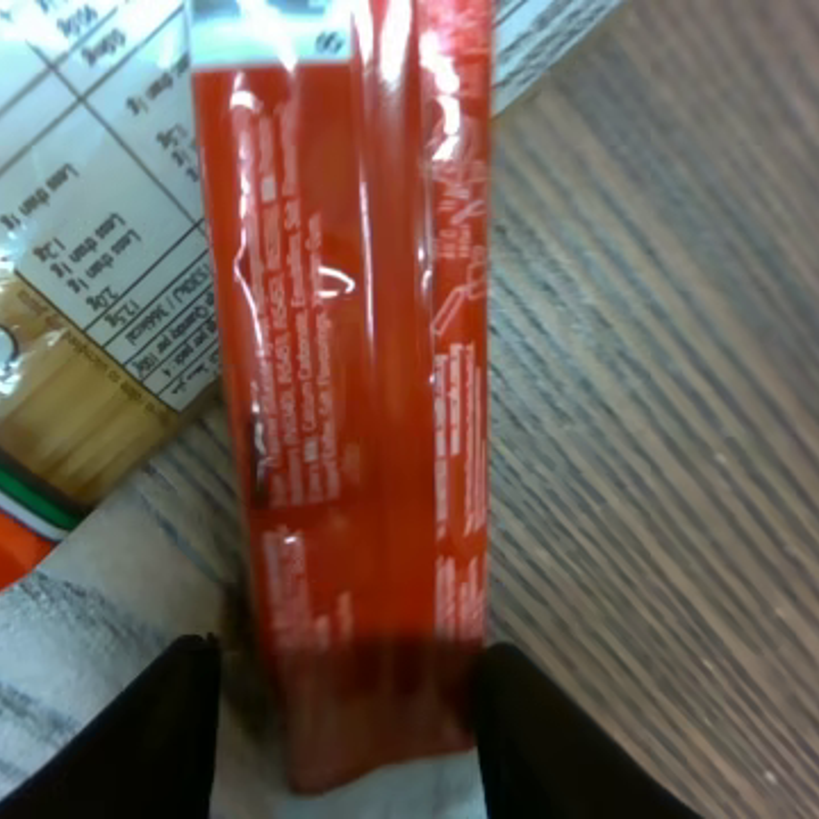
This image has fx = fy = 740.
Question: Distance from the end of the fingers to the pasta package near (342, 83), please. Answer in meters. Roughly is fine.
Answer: roughly 0.07 meters

